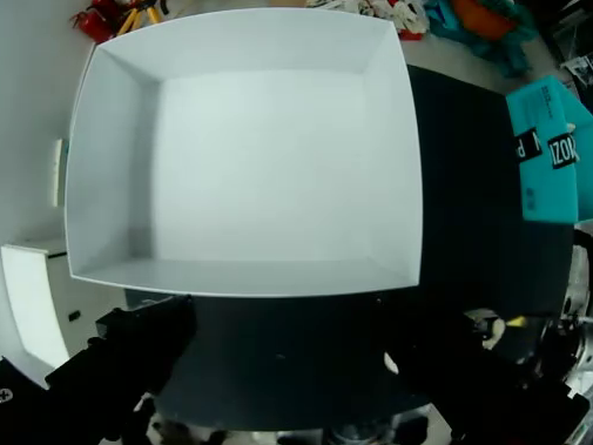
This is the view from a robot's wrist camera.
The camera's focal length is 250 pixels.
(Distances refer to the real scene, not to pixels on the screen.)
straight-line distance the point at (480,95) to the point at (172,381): 82.9 centimeters
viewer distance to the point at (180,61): 27.7 centimeters
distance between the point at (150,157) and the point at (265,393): 43.8 centimeters
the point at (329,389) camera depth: 36.5 centimeters
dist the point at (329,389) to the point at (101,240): 43.3 centimeters
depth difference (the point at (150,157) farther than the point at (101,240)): 6.8 centimeters
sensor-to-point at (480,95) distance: 36.1 centimeters
